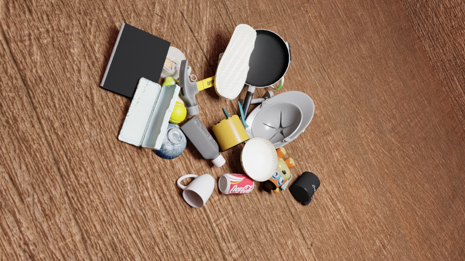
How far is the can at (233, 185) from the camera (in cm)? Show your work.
Edge pixels: (218, 184), (254, 184)
Actual size ≈ 11.6 cm
Apparent size = 254 - 218 = 36 px
Focal length ≈ 330 px
Distance from the camera = focal length * actual size / apparent size = 330 * 11.6 / 36 = 106.3 cm
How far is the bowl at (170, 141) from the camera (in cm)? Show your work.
Edge pixels: (179, 126), (161, 157)
Actual size ≈ 10.7 cm
Apparent size = sqrt((179 - 161)^2 + (157 - 126)^2) = 36 px
Distance from the camera = focal length * actual size / apparent size = 330 * 10.7 / 36 = 98.1 cm
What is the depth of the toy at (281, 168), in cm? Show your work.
Edge pixels: (283, 147), (266, 191)
Actual size ≈ 16.7 cm
Apparent size = sqrt((283 - 266)^2 + (191 - 147)^2) = 47 px
Distance from the camera = focal length * actual size / apparent size = 330 * 16.7 / 47 = 117.3 cm
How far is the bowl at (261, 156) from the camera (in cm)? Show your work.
Edge pixels: (258, 137), (258, 181)
Actual size ≈ 14.7 cm
Apparent size = 181 - 137 = 44 px
Distance from the camera = focal length * actual size / apparent size = 330 * 14.7 / 44 = 110.2 cm
